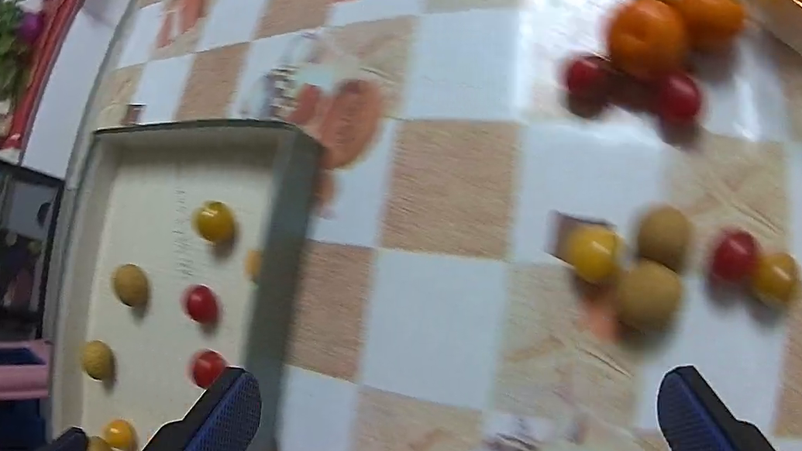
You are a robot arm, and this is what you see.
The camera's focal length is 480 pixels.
Query: the yellow fruit @ column 592, row 248, width
I need it in cm. Round it.
Result: 2
Query: Length of the straight line joining the yellow fruit @ column 592, row 248 and the red cherry tomato @ column 734, row 258 in cm? Round it.
Result: 6
